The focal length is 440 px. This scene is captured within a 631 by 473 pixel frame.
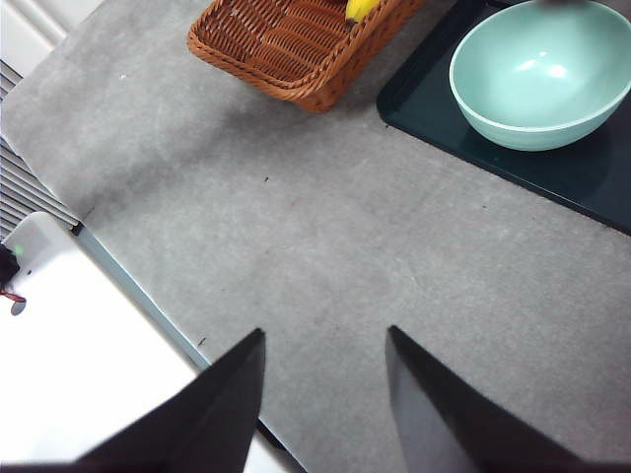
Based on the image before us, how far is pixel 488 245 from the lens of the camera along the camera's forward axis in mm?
323

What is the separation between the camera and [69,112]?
0.577 metres

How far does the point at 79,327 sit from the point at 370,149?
31.6cm

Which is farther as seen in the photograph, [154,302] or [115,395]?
[154,302]

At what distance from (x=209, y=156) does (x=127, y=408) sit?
24.6 centimetres

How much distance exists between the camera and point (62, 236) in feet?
1.577

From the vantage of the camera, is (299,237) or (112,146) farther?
(112,146)

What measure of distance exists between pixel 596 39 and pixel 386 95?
0.542ft

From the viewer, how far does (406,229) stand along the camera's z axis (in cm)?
35.0

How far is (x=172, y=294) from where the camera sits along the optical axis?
399mm

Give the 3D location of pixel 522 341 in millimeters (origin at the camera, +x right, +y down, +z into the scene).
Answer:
(129, 69, 289)

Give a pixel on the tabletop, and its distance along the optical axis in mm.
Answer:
(326, 245), 366 mm

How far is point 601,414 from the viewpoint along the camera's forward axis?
0.259 metres

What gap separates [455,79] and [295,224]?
0.560ft

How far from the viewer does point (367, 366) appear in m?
0.315

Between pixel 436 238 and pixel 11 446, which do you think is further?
pixel 11 446

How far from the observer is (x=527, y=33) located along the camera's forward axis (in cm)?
35.3

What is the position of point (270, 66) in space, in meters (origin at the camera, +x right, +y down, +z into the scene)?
(-0.056, -0.180, 0.475)
